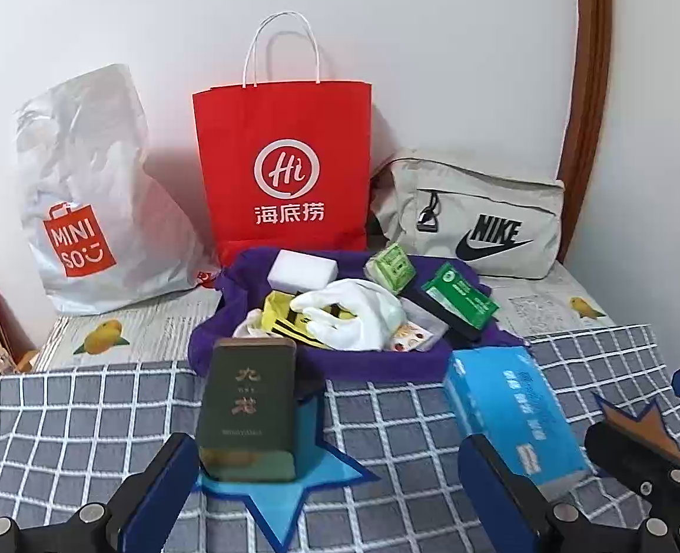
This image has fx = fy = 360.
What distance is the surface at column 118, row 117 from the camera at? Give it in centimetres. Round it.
33
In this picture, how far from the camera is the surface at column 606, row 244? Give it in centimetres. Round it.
63
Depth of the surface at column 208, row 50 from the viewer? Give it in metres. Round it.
0.46
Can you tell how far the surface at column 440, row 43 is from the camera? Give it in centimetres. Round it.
52
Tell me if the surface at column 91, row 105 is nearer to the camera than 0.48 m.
yes
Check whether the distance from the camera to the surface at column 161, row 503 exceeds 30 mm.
yes
